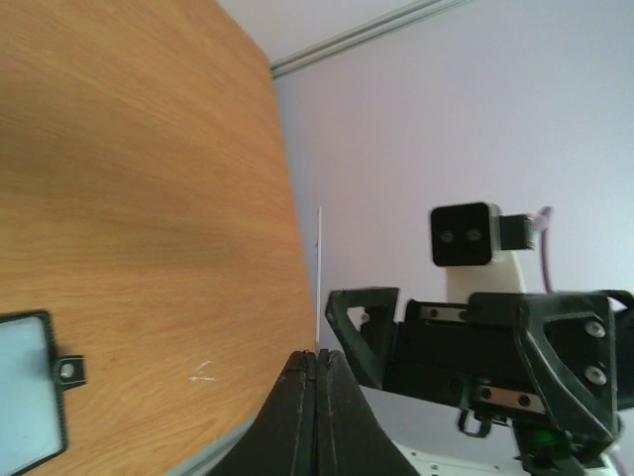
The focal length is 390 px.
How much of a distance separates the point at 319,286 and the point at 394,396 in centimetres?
26.4

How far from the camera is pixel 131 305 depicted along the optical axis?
14.54 inches

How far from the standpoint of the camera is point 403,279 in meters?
0.777

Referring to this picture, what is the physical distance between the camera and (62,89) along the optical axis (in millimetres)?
355

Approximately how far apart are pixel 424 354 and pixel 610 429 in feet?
0.323

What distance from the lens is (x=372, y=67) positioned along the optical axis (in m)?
0.848

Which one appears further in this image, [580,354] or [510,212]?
[510,212]

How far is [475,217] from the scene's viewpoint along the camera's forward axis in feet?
0.814

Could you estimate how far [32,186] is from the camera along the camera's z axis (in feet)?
1.006

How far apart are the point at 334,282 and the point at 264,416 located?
766 millimetres

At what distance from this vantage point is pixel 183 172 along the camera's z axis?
0.493 meters

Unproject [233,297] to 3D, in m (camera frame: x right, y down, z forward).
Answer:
(-0.111, 0.086, 0.534)

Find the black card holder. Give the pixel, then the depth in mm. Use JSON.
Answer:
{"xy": [25, 392], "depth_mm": 260}

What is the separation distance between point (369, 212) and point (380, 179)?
0.239ft

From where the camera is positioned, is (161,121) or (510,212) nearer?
(161,121)

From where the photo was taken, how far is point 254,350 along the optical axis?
55.2 centimetres

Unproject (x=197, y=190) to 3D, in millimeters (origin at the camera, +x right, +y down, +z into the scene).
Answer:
(-154, -59, 514)

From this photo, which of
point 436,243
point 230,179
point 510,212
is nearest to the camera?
point 436,243
